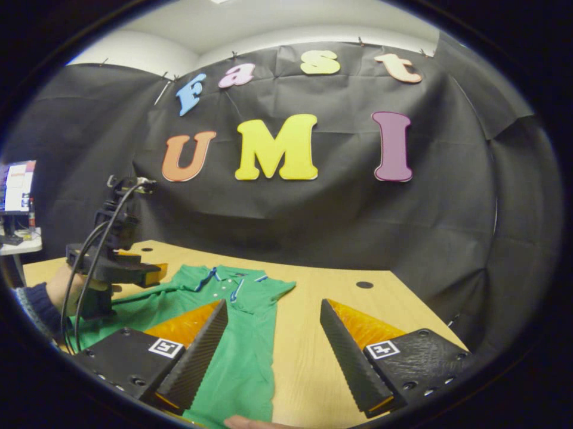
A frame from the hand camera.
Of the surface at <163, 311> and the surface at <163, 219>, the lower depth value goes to the surface at <163, 311>.
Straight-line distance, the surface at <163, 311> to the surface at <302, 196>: 61 centimeters.
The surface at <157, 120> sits 89 centimeters from the camera.
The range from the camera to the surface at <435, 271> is 53 centimeters.
